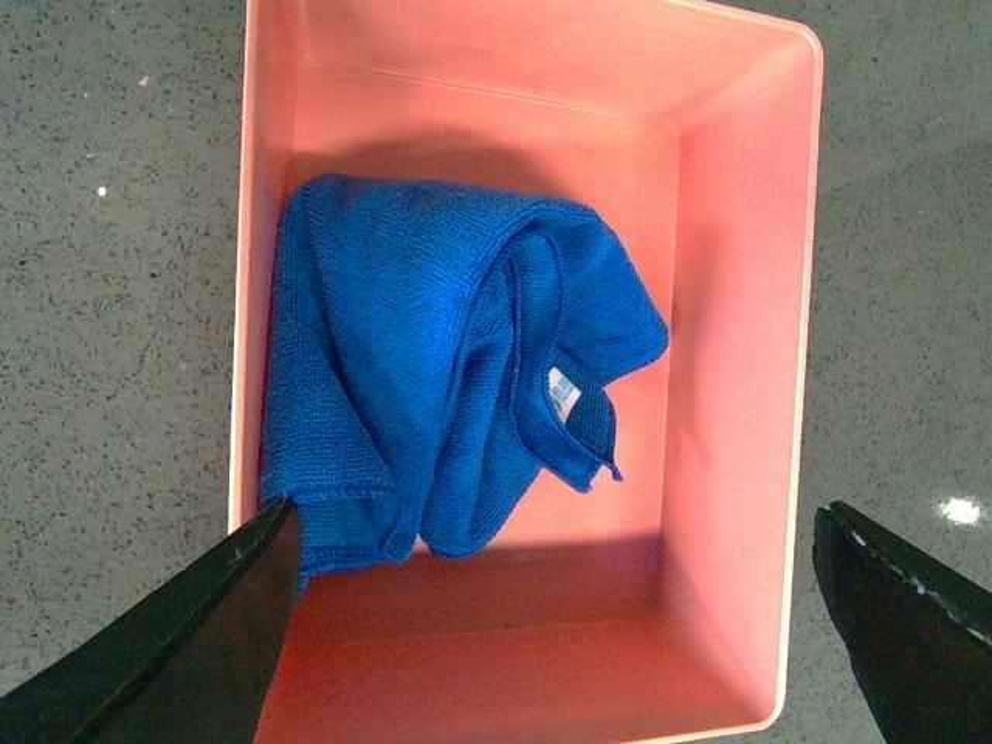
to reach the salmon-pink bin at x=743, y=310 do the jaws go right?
Yep
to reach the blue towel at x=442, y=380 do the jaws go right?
Nope
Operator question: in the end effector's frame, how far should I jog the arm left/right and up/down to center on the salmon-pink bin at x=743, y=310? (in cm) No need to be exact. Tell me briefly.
The gripper should go 11cm right and 5cm down.
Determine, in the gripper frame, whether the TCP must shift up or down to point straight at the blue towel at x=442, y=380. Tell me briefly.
The gripper should go down.
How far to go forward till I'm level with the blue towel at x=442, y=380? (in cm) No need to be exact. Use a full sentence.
The blue towel at x=442, y=380 lies ahead of the gripper tips, along the gripper axis, by 15cm.
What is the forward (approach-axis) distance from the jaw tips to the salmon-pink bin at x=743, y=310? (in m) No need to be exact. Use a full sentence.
In the gripper's forward direction, the gap from the tips to the salmon-pink bin at x=743, y=310 measures 0.20m.
